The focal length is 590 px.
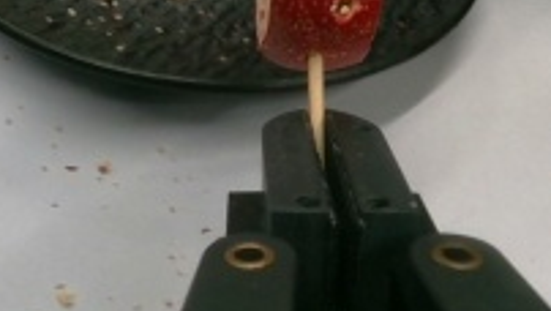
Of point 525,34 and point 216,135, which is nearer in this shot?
point 216,135

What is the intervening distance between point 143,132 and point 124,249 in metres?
0.039

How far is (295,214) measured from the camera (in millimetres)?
78

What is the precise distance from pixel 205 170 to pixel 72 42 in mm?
52

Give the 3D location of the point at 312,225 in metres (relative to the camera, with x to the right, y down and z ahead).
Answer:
(0.005, 0.009, 0.078)

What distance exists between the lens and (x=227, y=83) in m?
0.160

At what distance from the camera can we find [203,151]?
0.570ft

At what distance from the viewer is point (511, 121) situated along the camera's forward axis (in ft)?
0.659

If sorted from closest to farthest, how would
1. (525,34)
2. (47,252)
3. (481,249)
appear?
(481,249) → (47,252) → (525,34)

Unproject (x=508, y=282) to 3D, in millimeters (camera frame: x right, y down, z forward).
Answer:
(25, 14, 66)

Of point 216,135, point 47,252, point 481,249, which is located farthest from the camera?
point 216,135

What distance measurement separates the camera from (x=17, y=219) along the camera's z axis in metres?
0.151

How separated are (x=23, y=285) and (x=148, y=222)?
34 mm

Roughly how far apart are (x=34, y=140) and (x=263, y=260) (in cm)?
11.8

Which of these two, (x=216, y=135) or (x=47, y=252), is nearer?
(x=47, y=252)

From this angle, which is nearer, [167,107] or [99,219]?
[99,219]

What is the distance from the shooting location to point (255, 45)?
0.596 ft

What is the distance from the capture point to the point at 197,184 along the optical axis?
0.166 metres

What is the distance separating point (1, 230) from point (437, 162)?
4.97 inches

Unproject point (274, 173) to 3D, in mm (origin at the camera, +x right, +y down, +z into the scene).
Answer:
(0, 3, 87)

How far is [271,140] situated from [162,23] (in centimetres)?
10.2

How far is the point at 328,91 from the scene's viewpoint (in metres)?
0.197

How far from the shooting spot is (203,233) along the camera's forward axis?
0.516 ft
